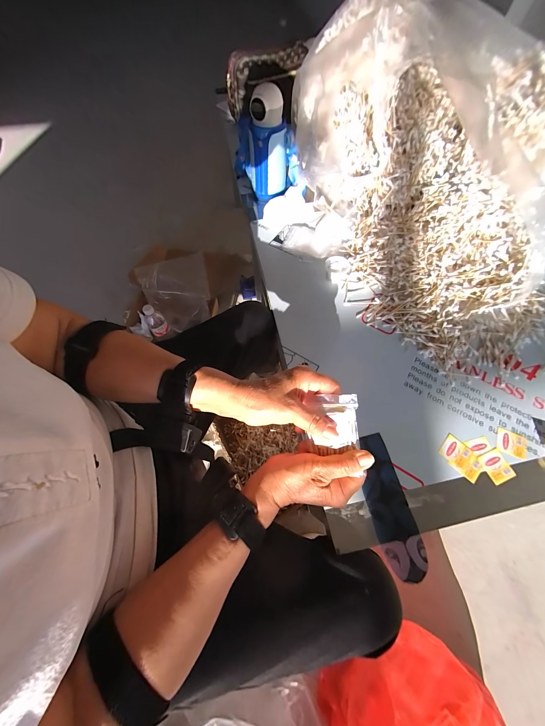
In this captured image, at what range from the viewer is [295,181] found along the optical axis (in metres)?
0.645

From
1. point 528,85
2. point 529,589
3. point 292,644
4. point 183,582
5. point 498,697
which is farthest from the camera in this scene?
point 529,589

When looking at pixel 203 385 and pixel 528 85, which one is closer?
pixel 203 385

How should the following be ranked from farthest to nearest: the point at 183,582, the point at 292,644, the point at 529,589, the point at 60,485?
the point at 529,589 → the point at 292,644 → the point at 183,582 → the point at 60,485

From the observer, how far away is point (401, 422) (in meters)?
0.430

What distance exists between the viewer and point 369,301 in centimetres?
53.4

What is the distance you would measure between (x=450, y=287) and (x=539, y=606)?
89.1 centimetres

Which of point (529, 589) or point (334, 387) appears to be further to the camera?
point (529, 589)

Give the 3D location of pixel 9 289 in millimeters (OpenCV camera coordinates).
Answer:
(-209, -58, 199)

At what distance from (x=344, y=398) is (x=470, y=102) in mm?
671

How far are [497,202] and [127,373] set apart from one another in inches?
28.53

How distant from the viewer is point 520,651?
2.091ft

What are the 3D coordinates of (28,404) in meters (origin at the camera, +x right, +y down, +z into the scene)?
(-0.151, 0.025, 0.155)

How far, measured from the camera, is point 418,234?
1.786ft

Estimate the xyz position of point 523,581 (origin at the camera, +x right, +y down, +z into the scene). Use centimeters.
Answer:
(70.2, 61.0, 69.9)

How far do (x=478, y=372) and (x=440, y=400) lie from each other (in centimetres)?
9.8

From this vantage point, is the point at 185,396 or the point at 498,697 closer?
the point at 185,396

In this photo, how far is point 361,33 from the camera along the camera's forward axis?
44.7 cm

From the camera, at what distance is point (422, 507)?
0.376 metres

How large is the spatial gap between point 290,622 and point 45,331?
404 mm

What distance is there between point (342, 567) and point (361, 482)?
0.507ft

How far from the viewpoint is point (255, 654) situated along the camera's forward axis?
0.882 feet

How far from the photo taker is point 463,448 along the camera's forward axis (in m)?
0.410
